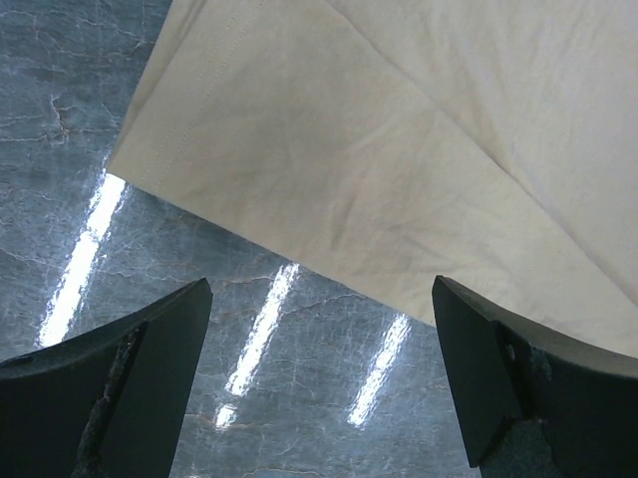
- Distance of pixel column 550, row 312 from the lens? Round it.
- Somewhere near 0.30 metres.
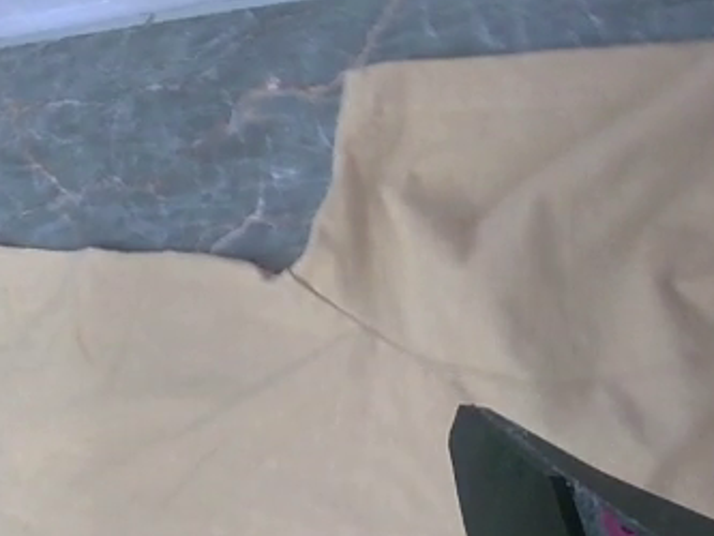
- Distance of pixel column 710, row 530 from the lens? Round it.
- Somewhere near 0.09 metres.
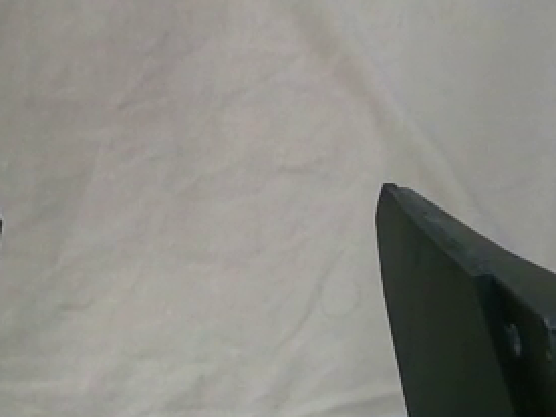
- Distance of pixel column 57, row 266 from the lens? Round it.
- Somewhere near 0.28 metres.
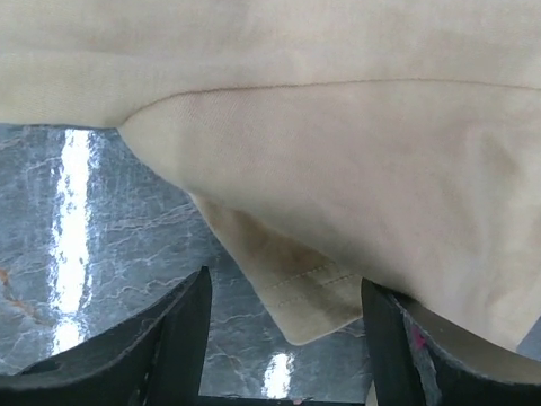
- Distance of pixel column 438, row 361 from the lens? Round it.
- Somewhere near 0.07 metres.
